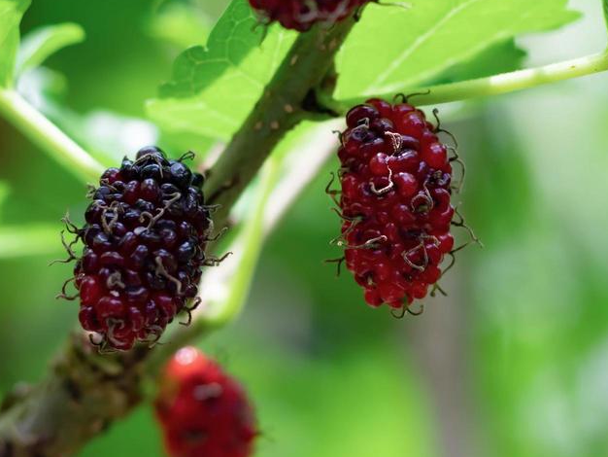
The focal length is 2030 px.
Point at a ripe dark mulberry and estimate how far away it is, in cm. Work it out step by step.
Position in the image: (394, 201)
Edges: (387, 102), (400, 308)
Apparent span = √((400 - 387)² + (308 - 102)²) = 206 px
True span ≈ 2.2 cm
Distance = focal length · true span / apparent span = 2030 · 2.2 / 206 = 21.7 cm
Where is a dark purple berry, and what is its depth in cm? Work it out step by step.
Position in the image: (141, 250)
Edges: (117, 348), (163, 156)
Apparent span = √((163 - 117)² + (348 - 156)²) = 197 px
True span ≈ 2.1 cm
Distance = focal length · true span / apparent span = 2030 · 2.1 / 197 = 21.6 cm
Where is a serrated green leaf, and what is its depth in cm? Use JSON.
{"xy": [388, 37], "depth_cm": 22.3}
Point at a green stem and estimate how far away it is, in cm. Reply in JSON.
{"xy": [509, 80], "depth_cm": 22.3}
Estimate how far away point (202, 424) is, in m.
0.274
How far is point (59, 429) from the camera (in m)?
0.239
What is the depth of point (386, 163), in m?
0.214
